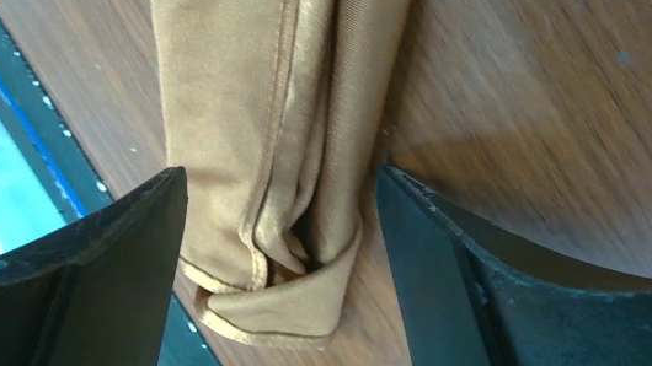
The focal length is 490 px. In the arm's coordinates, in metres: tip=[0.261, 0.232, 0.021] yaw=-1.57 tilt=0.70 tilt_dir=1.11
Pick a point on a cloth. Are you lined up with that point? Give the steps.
Cloth: pixel (276, 48)
Spot straight below the gripper: (287, 172)
Offset right in the picture ≈ -0.012 m
Offset up in the picture ≈ 0.035 m
Picture right, in the arm's axes = (cos(yaw), sin(yaw)) = (cos(-1.57), sin(-1.57)) = (0.001, -1.000)
Picture up, in the arm's axes = (-sin(yaw), cos(yaw)) = (1.000, 0.001)
Move = offset right * picture right + offset up * picture up = -0.012 * (0.001, -1.000) + 0.035 * (1.000, 0.001) = (0.035, 0.012) m
Goal = tip + move = (0.261, 0.232) + (0.035, 0.012) = (0.296, 0.244) m
Length of the move = sqrt(0.035^2 + 0.012^2) = 0.037 m
Lined up (within 0.02 m)? 0.037 >= 0.02, so no
